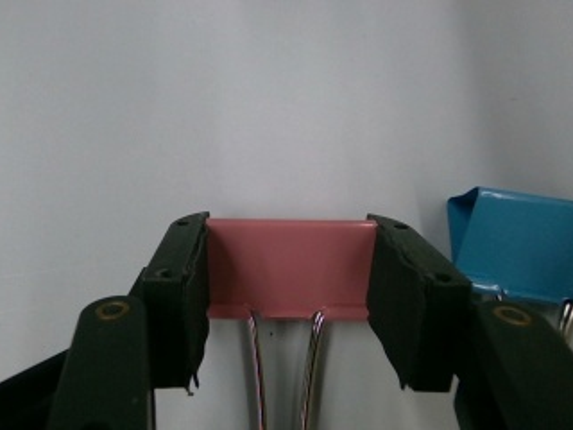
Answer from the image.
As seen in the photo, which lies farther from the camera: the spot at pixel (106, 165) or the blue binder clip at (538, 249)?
spot at pixel (106, 165)
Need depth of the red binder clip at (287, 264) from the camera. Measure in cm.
8.5
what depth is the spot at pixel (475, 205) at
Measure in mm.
97
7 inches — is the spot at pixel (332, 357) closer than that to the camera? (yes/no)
yes
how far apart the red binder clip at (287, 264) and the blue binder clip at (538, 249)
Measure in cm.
6.1
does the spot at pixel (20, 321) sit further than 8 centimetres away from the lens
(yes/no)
yes
